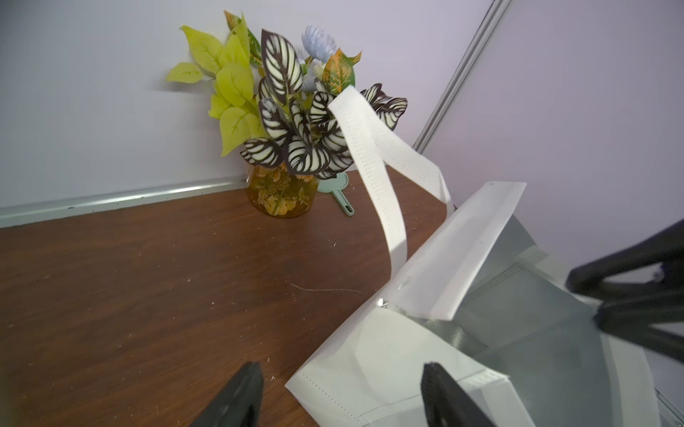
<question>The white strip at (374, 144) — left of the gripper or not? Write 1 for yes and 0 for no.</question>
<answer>0</answer>
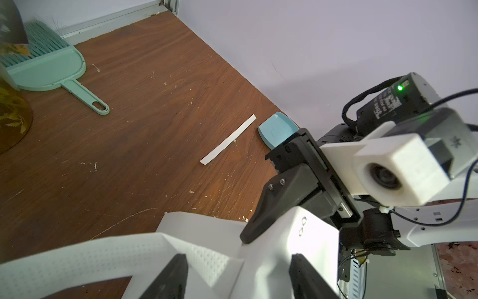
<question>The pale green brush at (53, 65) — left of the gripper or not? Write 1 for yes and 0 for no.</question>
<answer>1</answer>
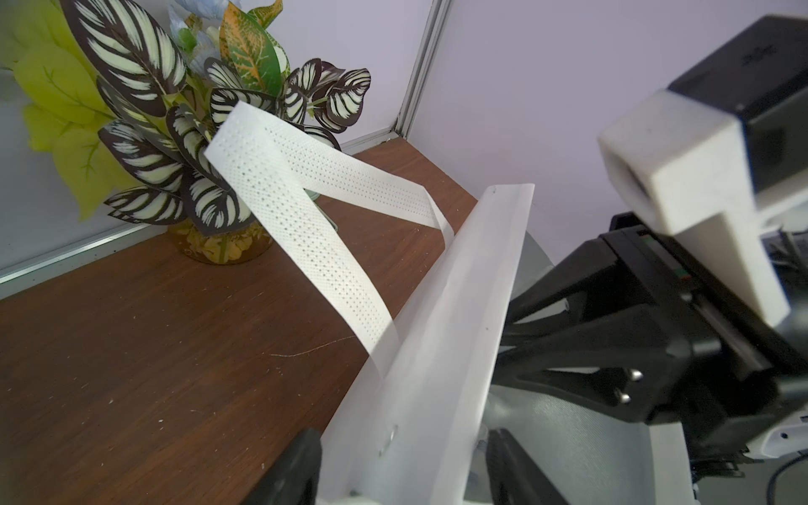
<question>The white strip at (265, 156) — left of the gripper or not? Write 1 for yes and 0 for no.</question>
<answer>1</answer>
